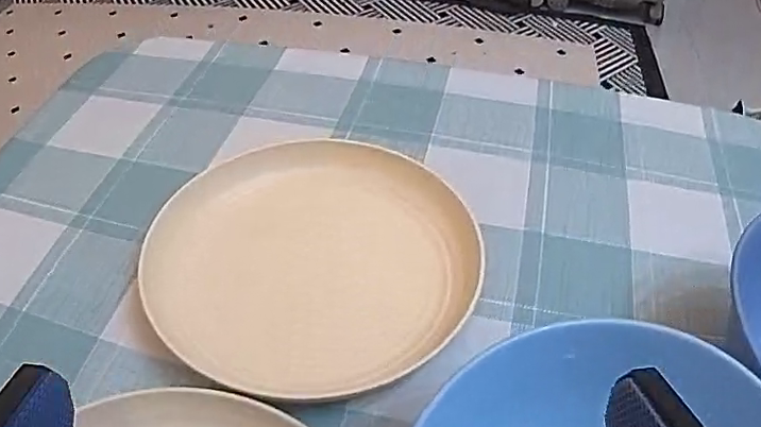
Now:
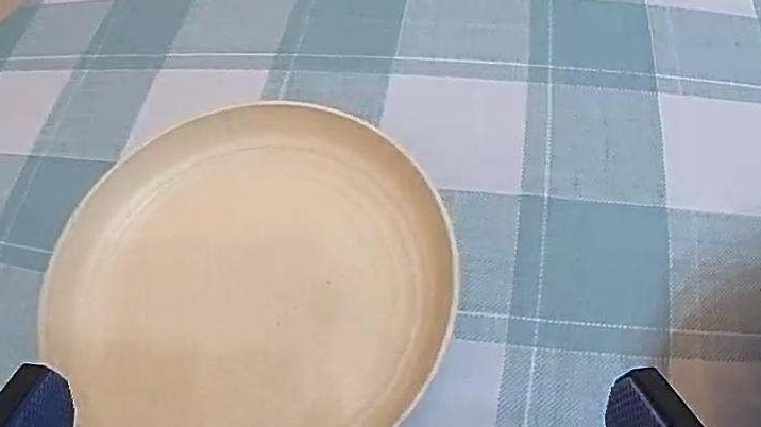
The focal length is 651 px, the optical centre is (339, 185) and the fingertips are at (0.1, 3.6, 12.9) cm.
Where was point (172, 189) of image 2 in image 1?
[264, 188]
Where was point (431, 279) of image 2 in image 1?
[460, 271]
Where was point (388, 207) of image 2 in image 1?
[429, 223]
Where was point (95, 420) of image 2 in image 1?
[177, 339]
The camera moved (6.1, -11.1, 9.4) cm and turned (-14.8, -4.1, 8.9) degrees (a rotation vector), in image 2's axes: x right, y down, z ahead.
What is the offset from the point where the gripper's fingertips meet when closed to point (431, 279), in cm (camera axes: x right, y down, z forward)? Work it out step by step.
Match in image 1: (460, 271)
Lens distortion: small
Corrected for the turn = (460, 271) rotated by (14.8, 4.1, -8.9) degrees = (508, 79)
Shift in y = 79 − 279 = -200 px
Pixels from centre = 79 − 185 = -106 px
Depth = (focal length × move down − pixels from centre × move ahead) / shift = (651 × (-11.1) − (-106) × 9.4) / (-200) = (-7226.1 − (-996.4)) / (-200) = -6229.7 / (-200) = 31.1 cm
Right of the camera ≈ 4.5 cm
Down from the camera ≈ 4.6 cm
From the fingertips = (right, down, depth) − fingertips = (4.5, 4.6, 31.1) − (0.1, 3.6, 12.9) = (4.4, 1.0, 18.2) cm
Between the fingers? no
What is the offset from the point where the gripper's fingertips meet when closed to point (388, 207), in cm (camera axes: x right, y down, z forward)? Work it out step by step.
Match in image 1: (429, 223)
Lens distortion: small
Corrected for the turn = (429, 223) rotated by (14.8, 4.1, -8.9) degrees = (471, 34)
Shift in y = 34 − 207 = -173 px
Pixels from centre = 34 − 185 = -151 px
Depth = (focal length × move down − pixels from centre × move ahead) / shift = (651 × (-11.1) − (-151) × 9.4) / (-173) = (-7226.1 − (-1419.4)) / (-173) = -5806.7 / (-173) = 33.6 cm
Right of the camera = (x − centre x) × depth / focal length = (388 − 339) × 33.6 / 651 = 2.5 cm
Down from the camera = (y − centre y) × depth / focal length = (207 − 185) × 33.6 / 651 = 1.1 cm
From the fingertips = (right, down, depth) − fingertips = (2.5, 1.1, 33.6) − (0.1, 3.6, 12.9) = (2.4, -2.5, 20.7) cm
Between the fingers? no
